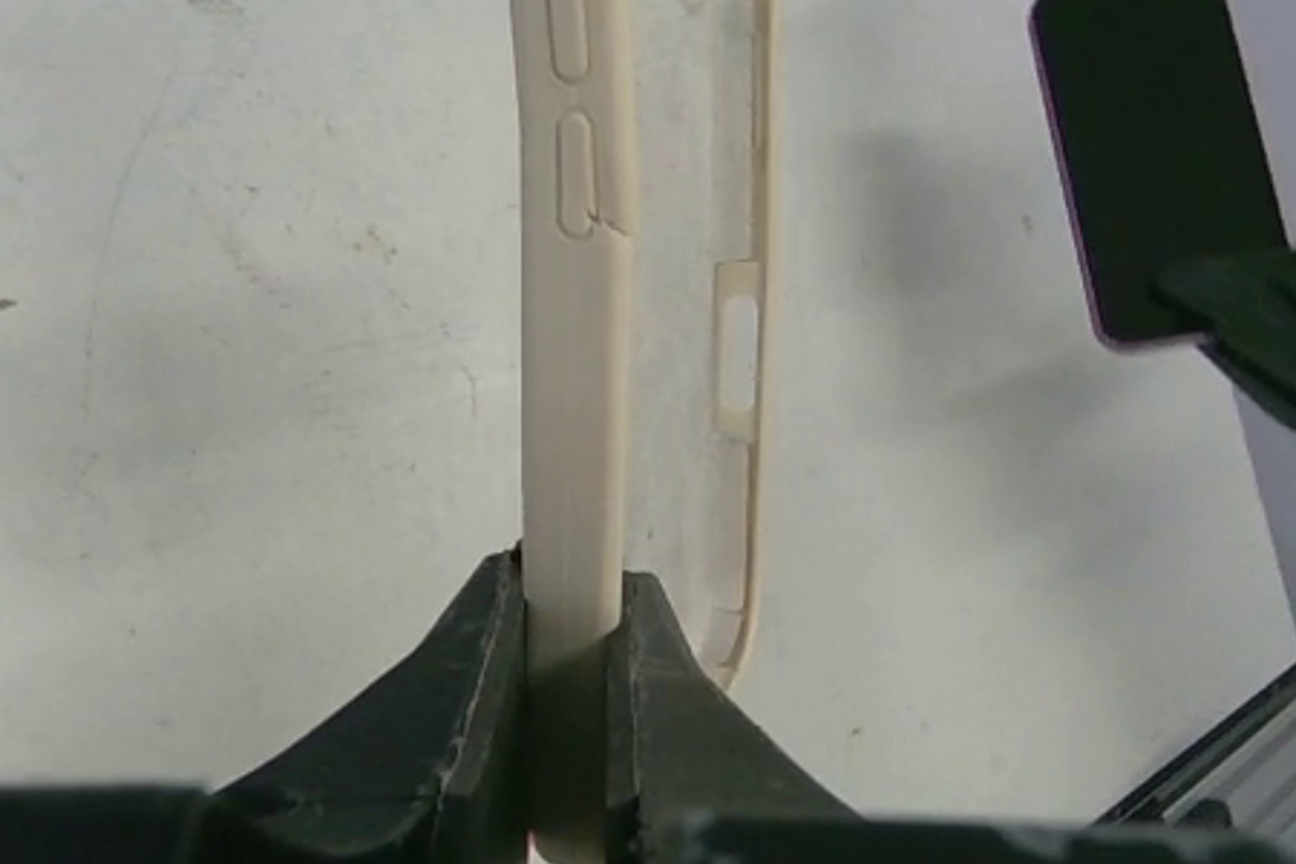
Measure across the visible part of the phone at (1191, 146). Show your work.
Real size ≈ 7.1 cm
Edge pixels: (1064, 174), (1261, 131)
Size in pixels = √((1261 − 1064)² + (174 − 131)²) = 202 px
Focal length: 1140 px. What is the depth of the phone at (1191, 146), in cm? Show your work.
Distance = focal length × real size / size in pixels = 1140 × 7.1 / 202 = 40.1 cm
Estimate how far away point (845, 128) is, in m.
0.555
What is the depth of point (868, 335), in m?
0.543
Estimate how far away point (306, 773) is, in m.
0.081
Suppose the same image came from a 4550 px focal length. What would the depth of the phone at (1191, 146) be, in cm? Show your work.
Distance = focal length × real size / size in pixels = 4550 × 7.1 / 202 = 159.9 cm
